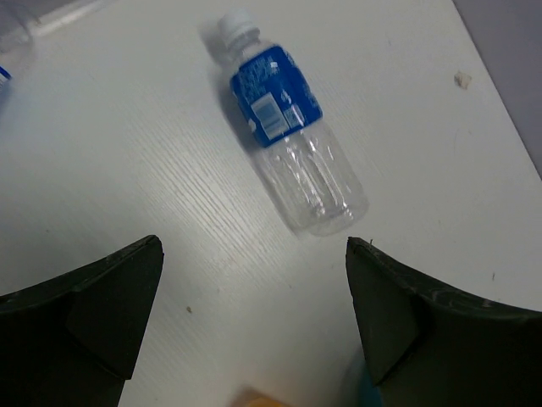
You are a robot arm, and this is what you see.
Which way, and how far, should the hand shift sideways to be centered on the bottle at pixel x=320, y=199?
A: right 6.2 centimeters
B: left 6.2 centimeters
Answer:
A
Checking: how far is the bottle at pixel x=320, y=199 from my camera right now?
A: 16.2 centimeters
B: 74.1 centimeters
C: 34.7 centimeters
Answer:
C
